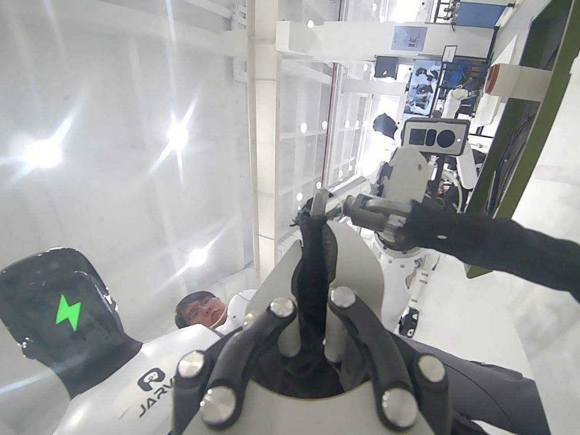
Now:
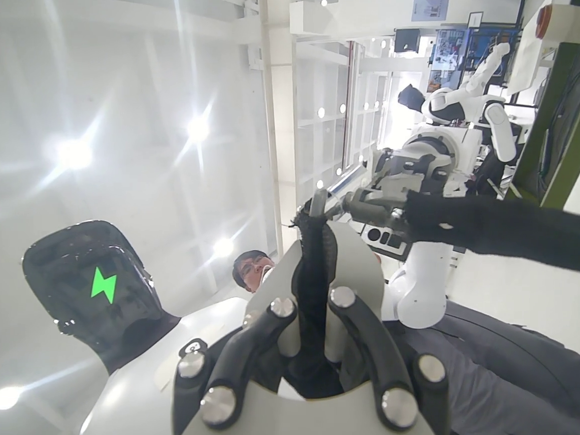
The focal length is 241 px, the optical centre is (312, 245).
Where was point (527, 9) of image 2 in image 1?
[497, 46]
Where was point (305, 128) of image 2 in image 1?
[286, 142]
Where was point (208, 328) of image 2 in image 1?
[168, 356]
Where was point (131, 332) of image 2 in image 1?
[93, 357]
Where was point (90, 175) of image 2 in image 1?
[59, 176]
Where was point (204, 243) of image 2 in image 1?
[177, 251]
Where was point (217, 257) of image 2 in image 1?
[191, 266]
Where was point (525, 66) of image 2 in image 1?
[487, 105]
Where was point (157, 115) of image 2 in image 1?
[136, 119]
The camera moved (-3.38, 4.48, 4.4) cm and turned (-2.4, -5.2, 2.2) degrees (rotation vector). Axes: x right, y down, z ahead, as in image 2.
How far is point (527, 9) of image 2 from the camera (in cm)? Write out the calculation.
In image 1: (497, 46)
Lens distortion: too large to triangulate
Depth ≈ 337.5 cm
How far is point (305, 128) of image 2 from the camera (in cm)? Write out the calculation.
In image 1: (286, 142)
Lens distortion: small
With the camera's turn undone = (286, 142) rotated by (2.4, 5.2, -2.2) degrees = (304, 131)
Disparity in y = 131 − 128 = 3 px, too small to triangulate
Depth ≈ 569.3 cm
